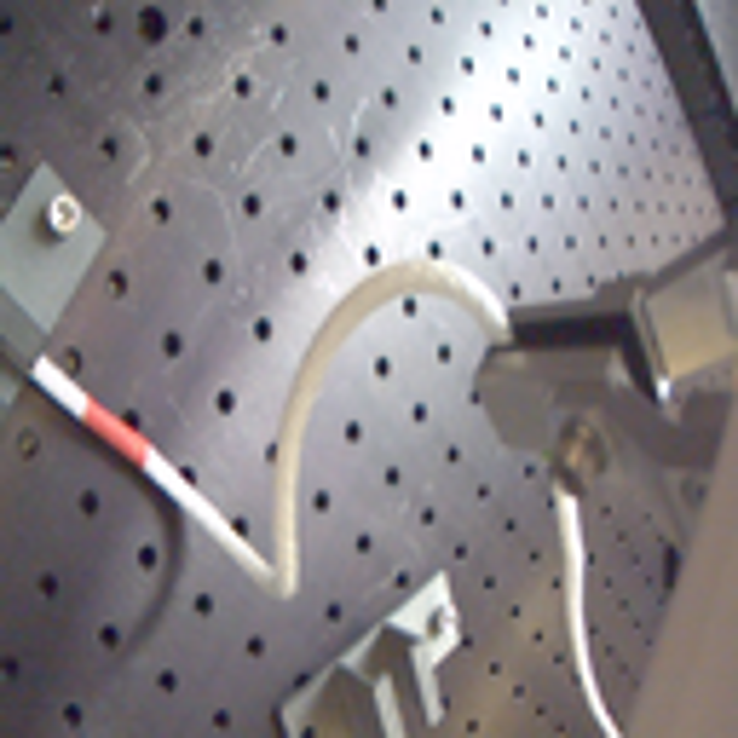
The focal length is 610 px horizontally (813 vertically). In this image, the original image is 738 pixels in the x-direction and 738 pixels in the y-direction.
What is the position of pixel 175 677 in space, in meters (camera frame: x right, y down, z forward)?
(-0.070, 0.080, 0.196)

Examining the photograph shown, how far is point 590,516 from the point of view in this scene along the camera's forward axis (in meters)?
0.34

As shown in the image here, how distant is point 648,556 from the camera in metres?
0.38

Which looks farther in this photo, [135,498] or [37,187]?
[135,498]

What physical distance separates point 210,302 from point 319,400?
5.2 cm

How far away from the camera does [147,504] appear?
191mm

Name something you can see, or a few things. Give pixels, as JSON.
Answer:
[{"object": "fixture", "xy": [389, 677]}]

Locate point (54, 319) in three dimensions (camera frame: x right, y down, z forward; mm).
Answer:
(-86, -11, 147)

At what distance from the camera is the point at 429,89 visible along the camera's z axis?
0.26 metres

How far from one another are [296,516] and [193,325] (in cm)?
6.6

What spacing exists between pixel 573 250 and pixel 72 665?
0.29 m

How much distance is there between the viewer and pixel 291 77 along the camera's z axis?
0.731 feet

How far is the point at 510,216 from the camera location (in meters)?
0.29

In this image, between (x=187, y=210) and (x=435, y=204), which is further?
(x=435, y=204)

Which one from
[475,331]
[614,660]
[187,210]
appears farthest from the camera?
[614,660]

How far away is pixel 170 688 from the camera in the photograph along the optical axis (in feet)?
0.65

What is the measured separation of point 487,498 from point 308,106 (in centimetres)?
15.7

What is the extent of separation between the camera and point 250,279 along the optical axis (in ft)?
0.70
